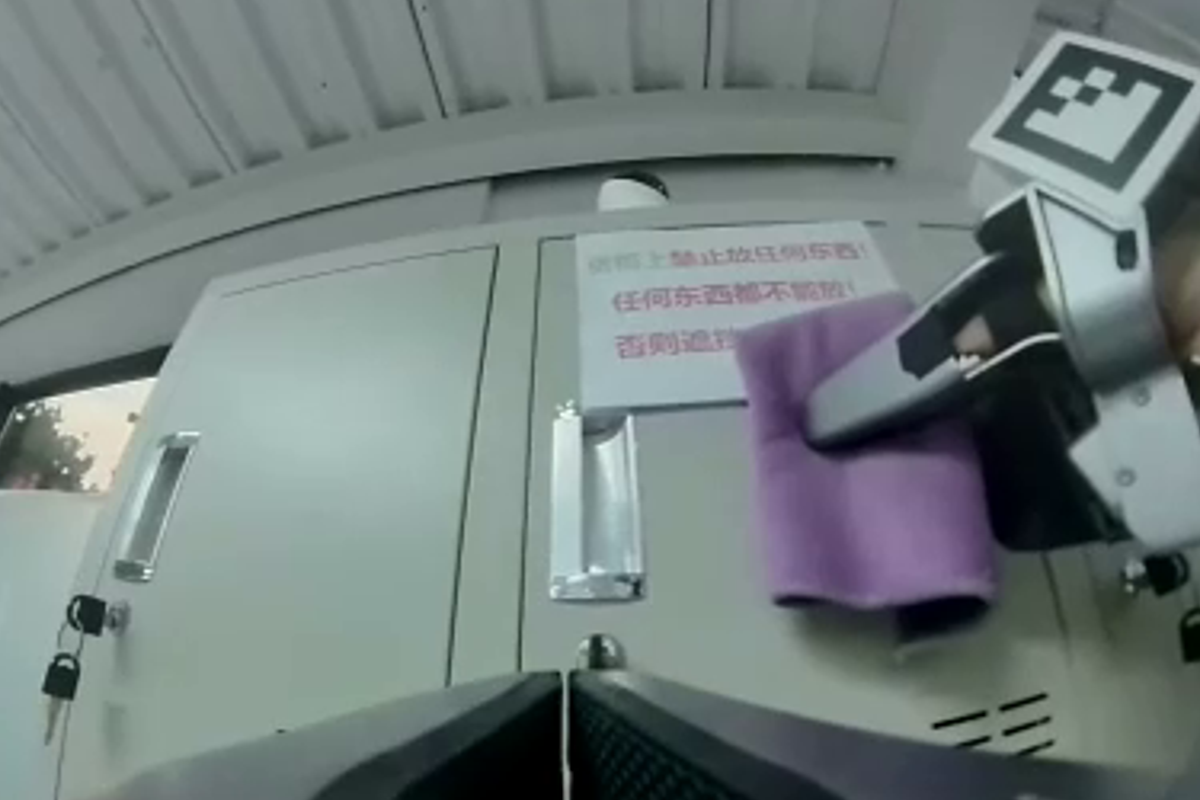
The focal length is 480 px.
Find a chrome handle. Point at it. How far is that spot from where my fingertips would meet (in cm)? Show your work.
Where the fingertips would meet: at (589, 649), depth: about 11.0 cm
Chrome handle: at (593, 504), depth: about 22.9 cm
Ahead = object depth - fingertip depth = 22.9 - 11.0 = 11.9 cm
Right of the fingertips: about 1.0 cm
Down from the fingertips: about -1.7 cm
Distance = sqrt(ahead^2 + right^2 + down^2) = sqrt(11.9^2 + 1.0^2 + (-1.7)^2) = 12.1 cm
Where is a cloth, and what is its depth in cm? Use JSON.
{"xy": [868, 456], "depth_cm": 17.4}
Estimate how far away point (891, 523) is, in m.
0.16
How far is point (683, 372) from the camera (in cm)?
25.8
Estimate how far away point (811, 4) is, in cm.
89.7
